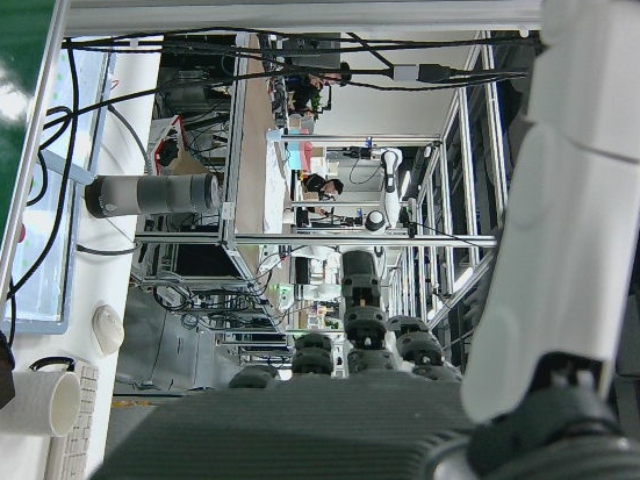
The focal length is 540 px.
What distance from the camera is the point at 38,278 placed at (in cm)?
78.4

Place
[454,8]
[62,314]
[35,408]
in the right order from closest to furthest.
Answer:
[454,8]
[35,408]
[62,314]

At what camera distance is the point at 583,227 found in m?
0.07

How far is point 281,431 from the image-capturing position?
0.313ft

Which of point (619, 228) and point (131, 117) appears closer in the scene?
point (619, 228)

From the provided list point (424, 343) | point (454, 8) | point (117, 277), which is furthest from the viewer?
point (117, 277)

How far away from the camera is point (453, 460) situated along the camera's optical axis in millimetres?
87

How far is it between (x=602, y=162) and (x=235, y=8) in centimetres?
49.3

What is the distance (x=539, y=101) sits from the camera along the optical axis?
0.08 m

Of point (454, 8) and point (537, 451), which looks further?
point (454, 8)

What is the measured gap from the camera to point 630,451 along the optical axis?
72mm

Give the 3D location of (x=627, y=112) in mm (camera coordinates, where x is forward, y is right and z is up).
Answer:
(75, 43, 18)

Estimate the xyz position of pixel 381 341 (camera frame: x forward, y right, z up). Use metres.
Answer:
(0.217, 0.025, -0.041)

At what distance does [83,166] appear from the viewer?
832 mm

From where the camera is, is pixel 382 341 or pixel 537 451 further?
pixel 382 341

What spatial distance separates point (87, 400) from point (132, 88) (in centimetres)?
65.0

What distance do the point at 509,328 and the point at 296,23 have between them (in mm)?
484

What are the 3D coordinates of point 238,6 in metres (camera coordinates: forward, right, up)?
(0.505, -0.077, 0.221)

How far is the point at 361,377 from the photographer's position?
0.381 ft

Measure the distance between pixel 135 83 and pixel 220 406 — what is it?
120.5 cm

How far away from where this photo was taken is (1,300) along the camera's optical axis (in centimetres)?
28.3
